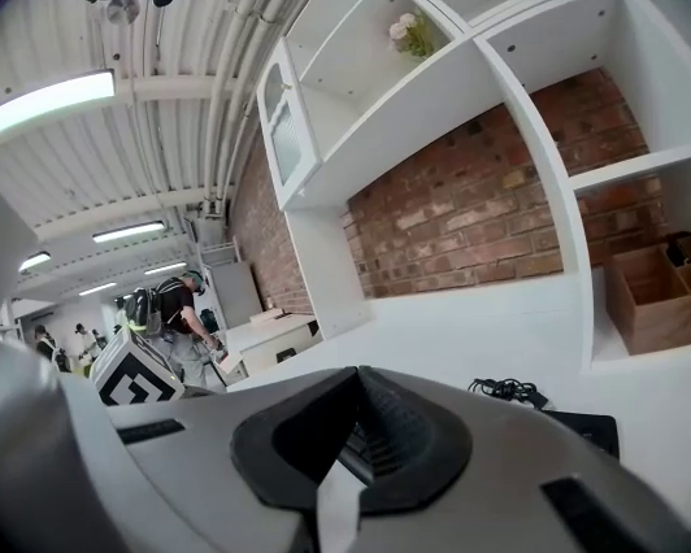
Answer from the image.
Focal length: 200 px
Depth-wise, of the surface at (201, 197) and the surface at (487, 262), the nearer is the surface at (487, 262).
Along the optical axis, the surface at (457, 204) is offset behind the surface at (520, 355) by 0.26 m.
The additional distance from the camera to the surface at (251, 210), beyond the surface at (269, 181), is 0.60 m.
